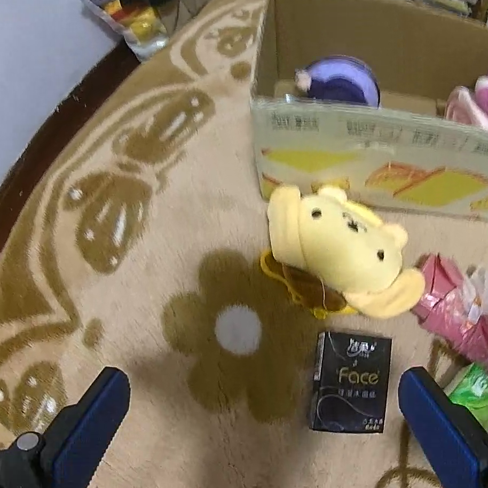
> how big is the yellow dog plush lengthwise
Use centimeters. Just the number.
11.8
